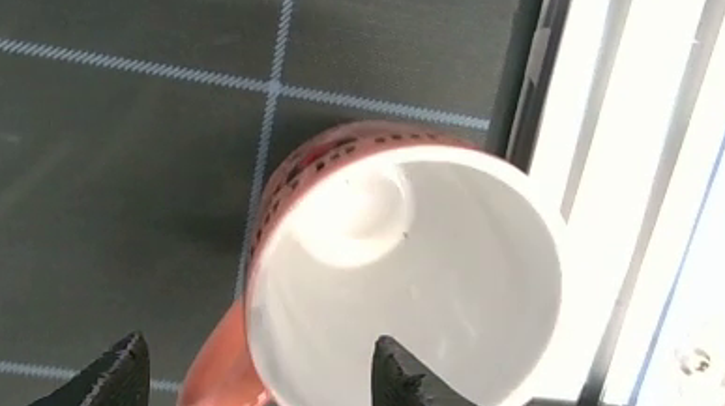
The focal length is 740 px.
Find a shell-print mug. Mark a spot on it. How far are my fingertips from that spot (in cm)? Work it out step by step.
Where the fingertips would meet: at (258, 357), depth: about 14.9 cm
Shell-print mug: at (401, 232), depth: about 23.2 cm
Forward = object depth - fingertip depth = 23.2 - 14.9 = 8.3 cm
Right of the fingertips: about 4.4 cm
Down from the fingertips: about -2.9 cm
Straight-line distance = sqrt(forward^2 + right^2 + down^2) = sqrt(8.3^2 + 4.4^2 + (-2.9)^2) = 9.8 cm
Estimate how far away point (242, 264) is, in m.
0.24
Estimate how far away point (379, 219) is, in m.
0.23
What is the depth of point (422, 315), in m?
0.20
